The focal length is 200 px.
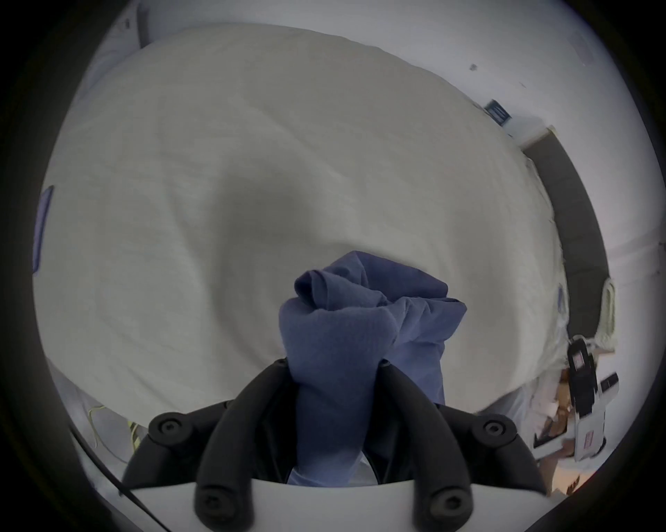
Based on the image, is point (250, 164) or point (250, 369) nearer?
point (250, 369)

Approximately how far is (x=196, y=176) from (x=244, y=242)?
0.099m

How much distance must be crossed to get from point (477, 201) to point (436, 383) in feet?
1.092

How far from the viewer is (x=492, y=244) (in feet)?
0.973

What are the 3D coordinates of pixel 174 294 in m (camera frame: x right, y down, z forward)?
(-0.144, 0.025, 0.140)

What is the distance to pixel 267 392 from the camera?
0.066 metres

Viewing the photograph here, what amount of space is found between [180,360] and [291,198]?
0.192 m

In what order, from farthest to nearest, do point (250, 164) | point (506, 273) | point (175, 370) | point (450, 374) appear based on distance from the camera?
point (506, 273) > point (450, 374) > point (250, 164) > point (175, 370)

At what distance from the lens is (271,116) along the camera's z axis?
20.2 centimetres

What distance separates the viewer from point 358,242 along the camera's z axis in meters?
0.204

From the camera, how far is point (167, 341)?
0.130m

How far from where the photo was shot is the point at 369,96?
27.4 centimetres

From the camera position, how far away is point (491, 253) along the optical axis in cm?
28.9

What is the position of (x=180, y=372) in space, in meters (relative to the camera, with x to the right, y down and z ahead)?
(-0.141, 0.098, 0.128)

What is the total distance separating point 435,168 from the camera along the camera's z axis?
277 millimetres

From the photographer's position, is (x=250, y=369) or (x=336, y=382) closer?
(x=336, y=382)

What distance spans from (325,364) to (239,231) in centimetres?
14.5

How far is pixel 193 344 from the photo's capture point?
0.453 ft

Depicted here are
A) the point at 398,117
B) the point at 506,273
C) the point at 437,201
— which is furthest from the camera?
the point at 506,273

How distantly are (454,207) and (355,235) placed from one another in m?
0.195

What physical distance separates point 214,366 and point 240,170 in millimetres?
196

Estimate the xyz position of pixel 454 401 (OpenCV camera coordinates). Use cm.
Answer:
(18.1, 20.2, 21.0)

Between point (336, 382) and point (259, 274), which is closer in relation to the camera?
point (336, 382)
